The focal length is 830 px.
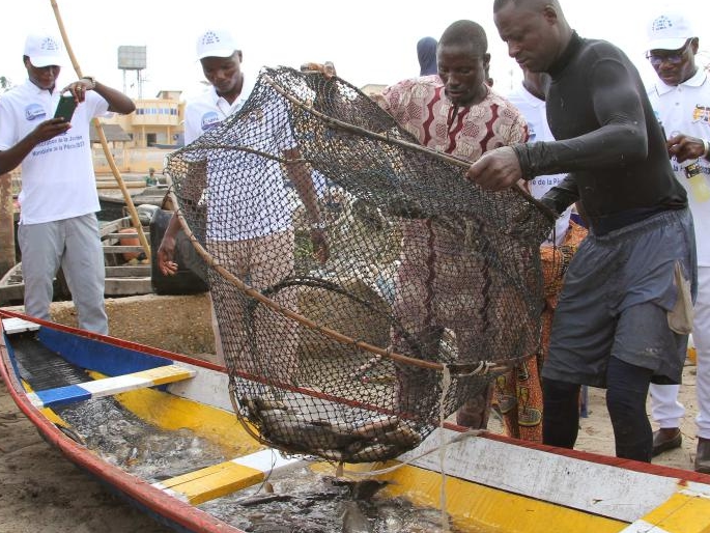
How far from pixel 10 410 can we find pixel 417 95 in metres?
3.35

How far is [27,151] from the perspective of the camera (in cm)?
511

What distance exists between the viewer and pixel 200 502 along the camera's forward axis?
3169 mm

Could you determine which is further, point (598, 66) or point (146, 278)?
point (146, 278)

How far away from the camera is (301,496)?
348 cm

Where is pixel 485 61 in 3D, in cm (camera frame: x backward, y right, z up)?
(-361, 58, 91)

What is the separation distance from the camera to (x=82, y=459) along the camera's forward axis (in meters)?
3.42

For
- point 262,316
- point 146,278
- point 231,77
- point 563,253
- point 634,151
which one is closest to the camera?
point 634,151

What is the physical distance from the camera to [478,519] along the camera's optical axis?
3.19 meters

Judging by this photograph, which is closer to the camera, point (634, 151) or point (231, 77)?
point (634, 151)

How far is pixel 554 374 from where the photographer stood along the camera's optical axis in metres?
3.04

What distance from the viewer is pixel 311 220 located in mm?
3323

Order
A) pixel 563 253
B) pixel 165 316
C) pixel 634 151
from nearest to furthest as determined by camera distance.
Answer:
pixel 634 151 → pixel 563 253 → pixel 165 316

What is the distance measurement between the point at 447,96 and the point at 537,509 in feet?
5.78

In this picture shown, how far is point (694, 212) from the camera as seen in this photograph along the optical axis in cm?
401

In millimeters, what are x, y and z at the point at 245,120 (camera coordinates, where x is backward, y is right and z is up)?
(-3157, -419, 557)

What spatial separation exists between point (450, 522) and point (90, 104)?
12.7ft

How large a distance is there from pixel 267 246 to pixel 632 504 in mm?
1698

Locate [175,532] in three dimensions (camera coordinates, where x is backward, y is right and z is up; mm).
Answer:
(-3493, -742, -1102)

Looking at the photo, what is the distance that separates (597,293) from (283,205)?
127cm

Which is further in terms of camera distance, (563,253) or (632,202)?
(563,253)

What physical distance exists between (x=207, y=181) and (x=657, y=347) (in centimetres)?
187

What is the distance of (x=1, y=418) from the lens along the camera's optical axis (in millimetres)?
5097
